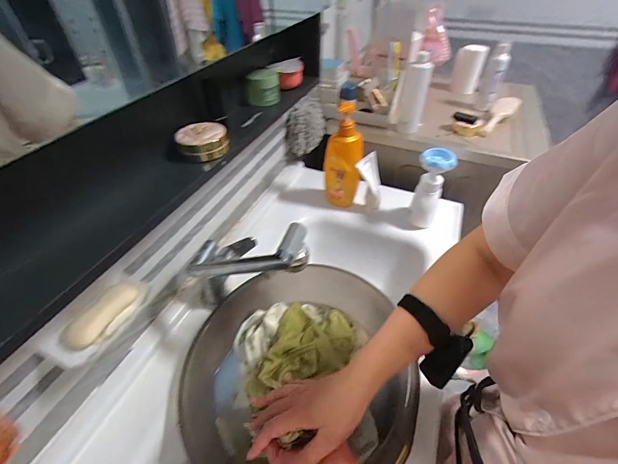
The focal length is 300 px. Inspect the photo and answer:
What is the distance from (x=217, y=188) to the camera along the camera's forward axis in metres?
0.630

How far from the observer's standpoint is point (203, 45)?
6.189ft

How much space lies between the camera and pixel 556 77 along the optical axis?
1.675m

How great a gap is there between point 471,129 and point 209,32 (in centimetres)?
167.4

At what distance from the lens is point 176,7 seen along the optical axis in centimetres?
174.1

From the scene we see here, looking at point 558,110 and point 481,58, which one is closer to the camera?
point 481,58

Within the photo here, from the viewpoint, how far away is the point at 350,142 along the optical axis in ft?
2.338

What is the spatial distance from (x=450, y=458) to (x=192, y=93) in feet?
2.194

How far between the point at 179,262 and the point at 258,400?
29.8 cm

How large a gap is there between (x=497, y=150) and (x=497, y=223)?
2.039ft

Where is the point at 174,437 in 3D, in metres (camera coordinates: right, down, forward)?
(-0.224, 0.344, 0.507)

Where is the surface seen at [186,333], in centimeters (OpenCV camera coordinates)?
(-23.4, 19.5, 58.1)

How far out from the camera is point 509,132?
854 mm

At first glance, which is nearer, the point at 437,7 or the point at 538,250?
the point at 538,250

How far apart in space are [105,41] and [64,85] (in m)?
1.999

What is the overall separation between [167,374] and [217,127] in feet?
1.424

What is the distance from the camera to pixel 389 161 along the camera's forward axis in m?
0.884

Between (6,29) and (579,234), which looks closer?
(579,234)

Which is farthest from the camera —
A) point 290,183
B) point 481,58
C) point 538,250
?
point 481,58

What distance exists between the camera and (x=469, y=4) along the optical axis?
1.397m

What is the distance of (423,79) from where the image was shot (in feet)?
2.555

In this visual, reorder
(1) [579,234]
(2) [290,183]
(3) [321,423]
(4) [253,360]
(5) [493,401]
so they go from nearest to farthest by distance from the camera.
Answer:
(1) [579,234], (3) [321,423], (5) [493,401], (4) [253,360], (2) [290,183]

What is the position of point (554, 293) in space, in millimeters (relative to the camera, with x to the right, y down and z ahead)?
(184, 46, 228)
